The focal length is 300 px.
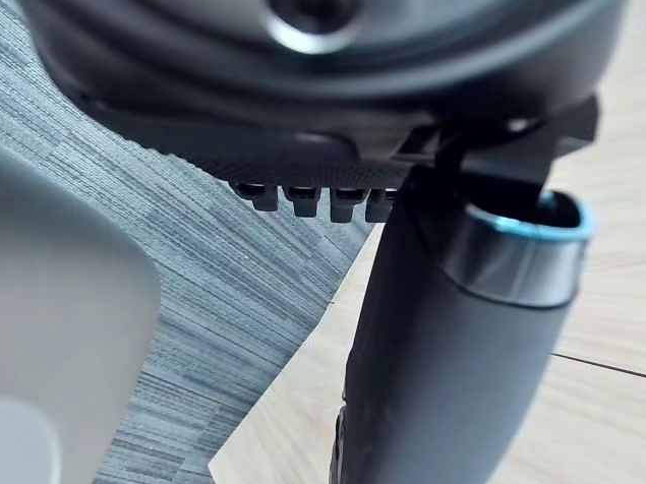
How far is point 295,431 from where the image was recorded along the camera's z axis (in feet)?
1.82

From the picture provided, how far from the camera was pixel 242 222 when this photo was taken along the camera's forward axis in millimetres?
643

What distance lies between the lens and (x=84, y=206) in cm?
9.8

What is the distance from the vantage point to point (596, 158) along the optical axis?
48.8cm

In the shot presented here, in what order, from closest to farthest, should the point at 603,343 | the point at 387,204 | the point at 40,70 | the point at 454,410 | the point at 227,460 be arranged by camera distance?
the point at 454,410
the point at 387,204
the point at 603,343
the point at 40,70
the point at 227,460

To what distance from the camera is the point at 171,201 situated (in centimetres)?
57.1

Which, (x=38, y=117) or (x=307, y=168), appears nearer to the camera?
(x=307, y=168)

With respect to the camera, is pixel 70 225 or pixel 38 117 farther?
pixel 38 117

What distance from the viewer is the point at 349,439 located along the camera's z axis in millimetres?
65

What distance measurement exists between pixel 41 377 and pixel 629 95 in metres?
0.80

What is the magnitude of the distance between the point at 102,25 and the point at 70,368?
80 mm

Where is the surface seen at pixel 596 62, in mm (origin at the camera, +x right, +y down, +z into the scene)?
(39, -25, 42)

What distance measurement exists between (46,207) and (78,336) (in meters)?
0.04

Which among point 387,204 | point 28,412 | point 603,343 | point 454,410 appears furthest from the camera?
point 603,343

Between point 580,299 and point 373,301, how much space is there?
0.47 metres

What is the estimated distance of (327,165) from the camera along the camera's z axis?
6.2 centimetres

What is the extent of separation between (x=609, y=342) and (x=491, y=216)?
17.89 inches

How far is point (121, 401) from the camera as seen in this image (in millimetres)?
96

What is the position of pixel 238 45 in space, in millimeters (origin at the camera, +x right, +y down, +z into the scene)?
(-11, -26, 43)

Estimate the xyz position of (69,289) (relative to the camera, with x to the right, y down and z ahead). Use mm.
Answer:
(-66, 13, 82)

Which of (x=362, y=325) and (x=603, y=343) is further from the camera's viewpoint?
(x=603, y=343)

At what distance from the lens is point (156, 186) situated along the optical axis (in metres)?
0.56

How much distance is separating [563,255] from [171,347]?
65.4cm
